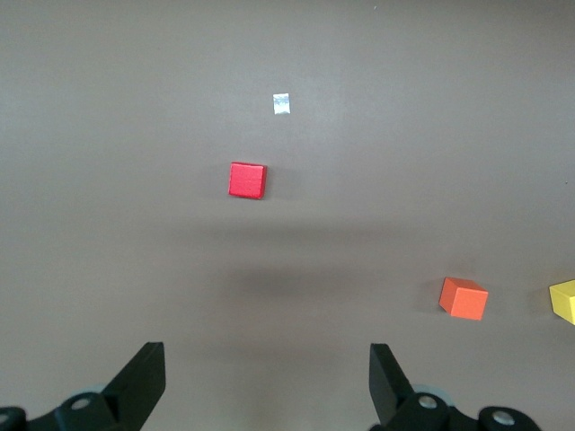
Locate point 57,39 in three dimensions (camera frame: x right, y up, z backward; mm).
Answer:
(-355, 275, -526)

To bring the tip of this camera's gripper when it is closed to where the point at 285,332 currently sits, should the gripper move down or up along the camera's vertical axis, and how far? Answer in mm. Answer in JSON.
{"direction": "down", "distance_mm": 134}

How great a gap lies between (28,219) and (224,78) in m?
0.403

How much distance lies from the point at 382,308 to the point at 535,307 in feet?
0.852

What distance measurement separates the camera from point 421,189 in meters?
0.556

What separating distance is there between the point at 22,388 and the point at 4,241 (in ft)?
0.906

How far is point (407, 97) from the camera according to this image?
531 millimetres

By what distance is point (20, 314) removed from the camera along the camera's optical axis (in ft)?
1.997

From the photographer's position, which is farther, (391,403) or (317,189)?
(317,189)

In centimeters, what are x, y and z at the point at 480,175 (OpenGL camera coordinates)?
(30.2, 7.0, -55.0)

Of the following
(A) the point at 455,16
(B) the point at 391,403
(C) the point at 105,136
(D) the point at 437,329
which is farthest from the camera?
(D) the point at 437,329

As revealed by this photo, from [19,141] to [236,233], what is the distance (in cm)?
37.8

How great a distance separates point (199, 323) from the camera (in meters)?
0.605

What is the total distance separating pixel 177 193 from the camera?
56.6cm

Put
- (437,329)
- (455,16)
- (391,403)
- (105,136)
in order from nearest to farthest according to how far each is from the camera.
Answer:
(391,403) → (455,16) → (105,136) → (437,329)

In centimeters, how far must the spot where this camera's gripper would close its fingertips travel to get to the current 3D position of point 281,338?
46.6

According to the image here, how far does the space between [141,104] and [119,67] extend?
6.3 centimetres

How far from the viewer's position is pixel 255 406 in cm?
63.2

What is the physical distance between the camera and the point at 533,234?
565 millimetres

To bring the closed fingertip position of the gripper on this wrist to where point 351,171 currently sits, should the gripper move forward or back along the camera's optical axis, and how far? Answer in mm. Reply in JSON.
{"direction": "forward", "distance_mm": 389}

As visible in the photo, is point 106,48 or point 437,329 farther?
point 437,329

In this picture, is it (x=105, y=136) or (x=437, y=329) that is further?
(x=437, y=329)

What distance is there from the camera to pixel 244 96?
21.10 inches

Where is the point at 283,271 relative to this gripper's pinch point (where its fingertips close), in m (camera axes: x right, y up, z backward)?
(-0.001, -0.025, -0.421)

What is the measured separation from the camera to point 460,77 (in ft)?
1.719

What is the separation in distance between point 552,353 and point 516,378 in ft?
0.249

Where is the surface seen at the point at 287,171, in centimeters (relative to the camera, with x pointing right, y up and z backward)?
(-0.4, 7.6, -55.6)
